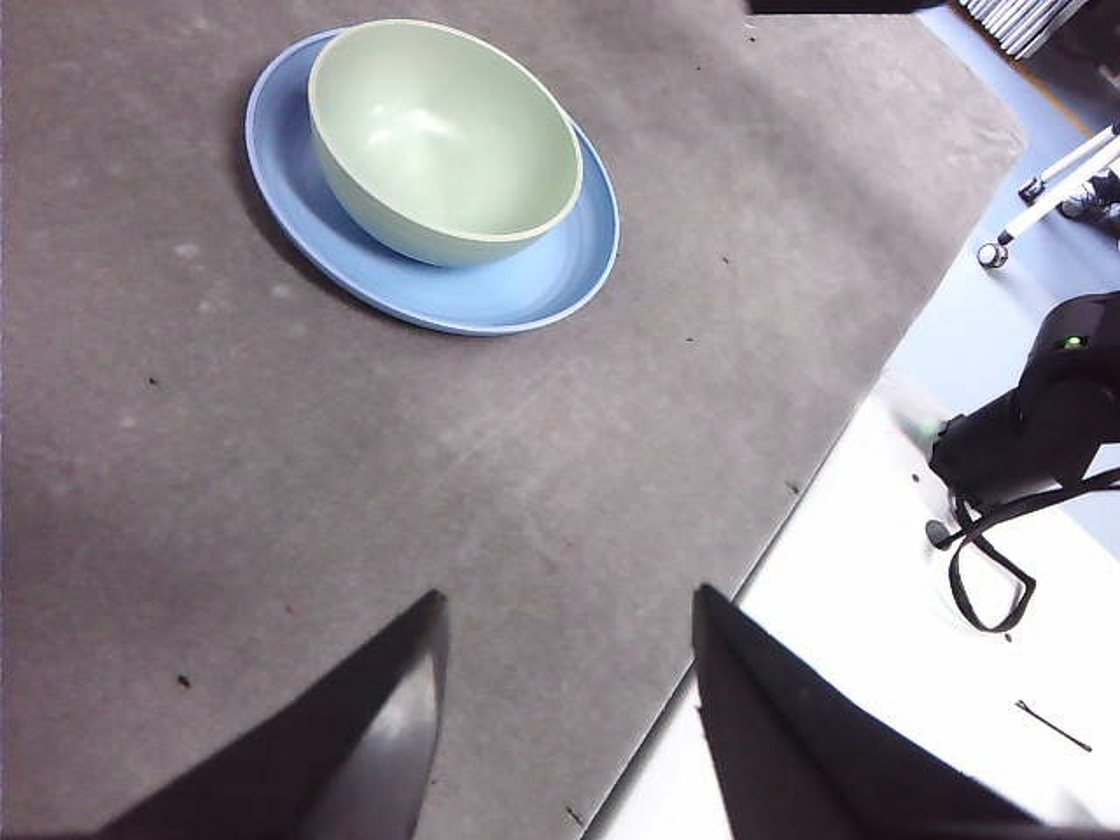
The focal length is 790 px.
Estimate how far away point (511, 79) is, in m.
0.434
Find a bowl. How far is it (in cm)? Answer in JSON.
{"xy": [448, 153], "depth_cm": 45.9}
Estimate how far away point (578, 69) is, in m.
0.551
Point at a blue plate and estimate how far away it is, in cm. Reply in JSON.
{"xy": [534, 287], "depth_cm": 43.9}
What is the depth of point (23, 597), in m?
0.276
